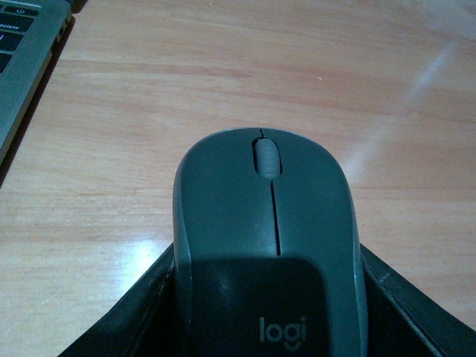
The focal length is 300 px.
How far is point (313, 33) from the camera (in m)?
0.276
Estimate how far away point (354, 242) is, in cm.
8.4
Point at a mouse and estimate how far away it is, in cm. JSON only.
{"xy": [268, 271], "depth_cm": 7.3}
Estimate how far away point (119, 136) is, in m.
0.153
